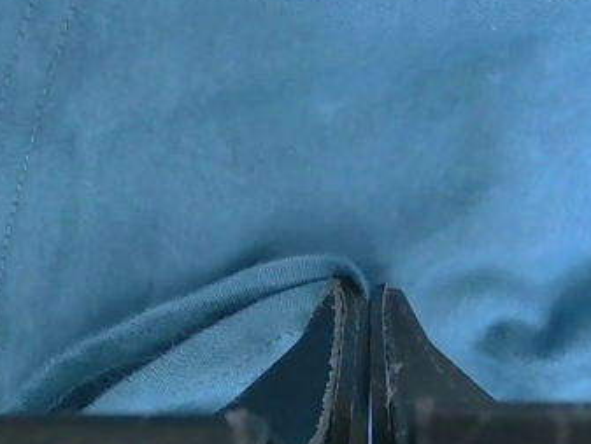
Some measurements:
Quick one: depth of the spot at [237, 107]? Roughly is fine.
0.14 m
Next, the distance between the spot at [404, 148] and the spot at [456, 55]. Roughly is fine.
0.02 m
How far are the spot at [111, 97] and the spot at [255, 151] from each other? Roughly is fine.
0.03 m
